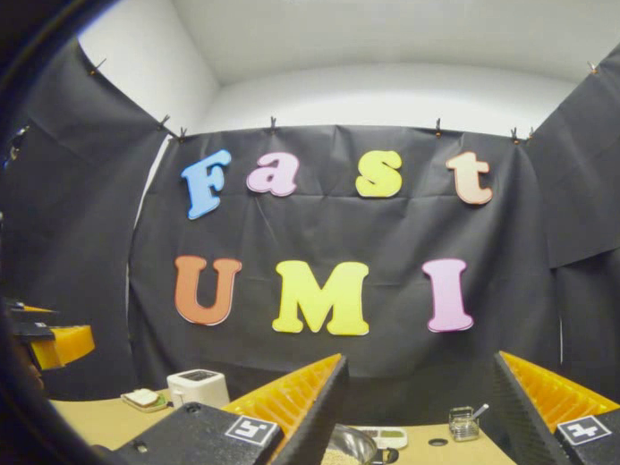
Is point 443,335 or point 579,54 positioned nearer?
point 443,335

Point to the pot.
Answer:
(344, 456)

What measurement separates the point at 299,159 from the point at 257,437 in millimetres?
1269

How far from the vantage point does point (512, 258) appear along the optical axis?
33.10 inches

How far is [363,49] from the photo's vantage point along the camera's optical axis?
2025 millimetres

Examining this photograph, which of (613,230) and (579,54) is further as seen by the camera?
(579,54)

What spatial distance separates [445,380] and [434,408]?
0.13 metres

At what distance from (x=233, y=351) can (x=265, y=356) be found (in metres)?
0.13

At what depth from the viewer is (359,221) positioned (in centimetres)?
106.3

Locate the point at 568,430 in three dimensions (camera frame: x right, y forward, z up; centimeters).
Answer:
(6.9, 3.9, -7.1)

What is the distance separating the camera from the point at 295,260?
106.9 centimetres

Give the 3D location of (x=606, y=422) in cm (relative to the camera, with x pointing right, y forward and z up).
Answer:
(8.1, 3.1, -7.0)

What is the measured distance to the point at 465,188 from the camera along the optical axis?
3.267 feet

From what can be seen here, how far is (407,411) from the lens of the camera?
30.17 inches

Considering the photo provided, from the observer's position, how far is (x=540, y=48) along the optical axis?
54.61 inches

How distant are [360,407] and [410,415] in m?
0.17

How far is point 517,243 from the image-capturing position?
2.795 feet

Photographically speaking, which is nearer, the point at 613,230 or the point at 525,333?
the point at 613,230

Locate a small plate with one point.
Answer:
[144, 401]
